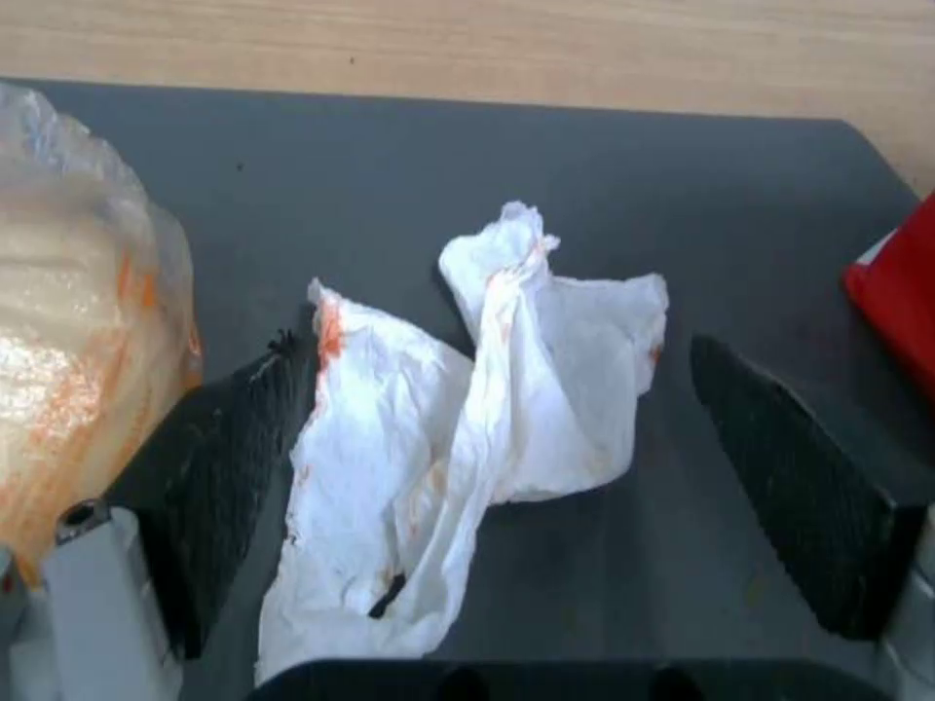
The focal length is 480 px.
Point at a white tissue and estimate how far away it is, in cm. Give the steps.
Location: (420, 436)
Edges: (303, 430), (616, 476)
Size in pixels = √((616 - 303)² + (476 - 430)²) = 316 px
True size ≈ 9.0 cm
Depth = focal length · true size / size in pixels = 480 · 9.0 / 316 = 13.7 cm
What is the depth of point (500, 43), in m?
0.275
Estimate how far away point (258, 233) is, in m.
0.170
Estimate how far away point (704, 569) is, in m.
0.136
